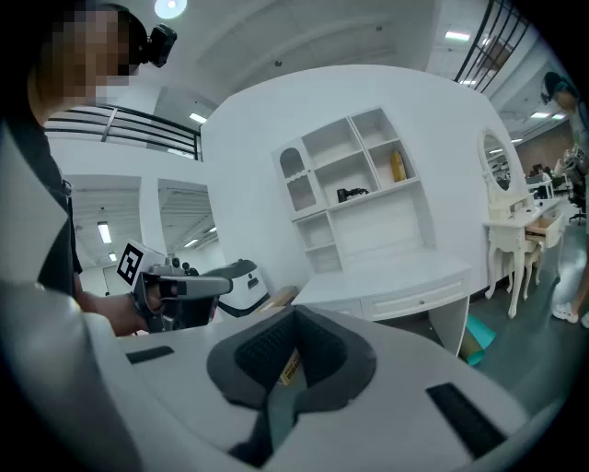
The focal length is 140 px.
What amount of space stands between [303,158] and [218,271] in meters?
1.241

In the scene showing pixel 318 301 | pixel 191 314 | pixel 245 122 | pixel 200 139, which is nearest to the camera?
pixel 191 314

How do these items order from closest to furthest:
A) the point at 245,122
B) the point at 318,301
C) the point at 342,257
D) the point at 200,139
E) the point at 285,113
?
1. the point at 318,301
2. the point at 342,257
3. the point at 285,113
4. the point at 245,122
5. the point at 200,139

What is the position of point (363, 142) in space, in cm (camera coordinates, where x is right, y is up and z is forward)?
(48.3, 68.0, 84.2)

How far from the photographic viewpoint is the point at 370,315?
615 mm

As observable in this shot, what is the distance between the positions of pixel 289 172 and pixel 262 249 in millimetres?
889

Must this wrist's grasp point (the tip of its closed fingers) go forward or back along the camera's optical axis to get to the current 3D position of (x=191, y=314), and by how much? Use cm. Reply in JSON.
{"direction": "forward", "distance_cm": 6.8}

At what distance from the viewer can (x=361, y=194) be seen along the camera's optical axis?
39.10 inches

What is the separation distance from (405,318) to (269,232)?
137.2 centimetres

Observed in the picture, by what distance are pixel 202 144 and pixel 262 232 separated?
213.1cm

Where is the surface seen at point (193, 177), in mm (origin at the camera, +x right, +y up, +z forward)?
(-1564, 897, 1749)

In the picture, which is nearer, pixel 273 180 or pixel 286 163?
pixel 286 163

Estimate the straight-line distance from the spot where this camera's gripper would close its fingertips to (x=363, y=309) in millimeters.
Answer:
707

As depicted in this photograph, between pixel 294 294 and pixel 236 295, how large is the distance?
56.9 centimetres

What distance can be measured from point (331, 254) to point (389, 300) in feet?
2.318

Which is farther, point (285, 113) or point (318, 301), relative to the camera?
point (285, 113)

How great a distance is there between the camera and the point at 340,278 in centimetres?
94.1

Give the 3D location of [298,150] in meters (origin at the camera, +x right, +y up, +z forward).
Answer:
(0.018, 0.692, 1.024)

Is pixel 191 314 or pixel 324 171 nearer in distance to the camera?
pixel 191 314

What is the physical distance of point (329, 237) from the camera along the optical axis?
127.4cm

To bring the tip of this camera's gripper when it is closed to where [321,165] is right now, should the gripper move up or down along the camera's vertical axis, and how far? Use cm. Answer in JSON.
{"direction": "up", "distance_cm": 59.2}

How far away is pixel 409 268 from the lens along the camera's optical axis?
0.695m

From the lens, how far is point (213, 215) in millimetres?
1907

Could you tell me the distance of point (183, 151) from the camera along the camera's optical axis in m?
1.807

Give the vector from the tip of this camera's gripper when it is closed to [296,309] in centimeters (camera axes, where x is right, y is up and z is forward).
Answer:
(0.7, -0.3, -0.6)

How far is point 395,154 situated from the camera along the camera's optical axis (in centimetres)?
83.3

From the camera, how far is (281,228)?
4.726 ft
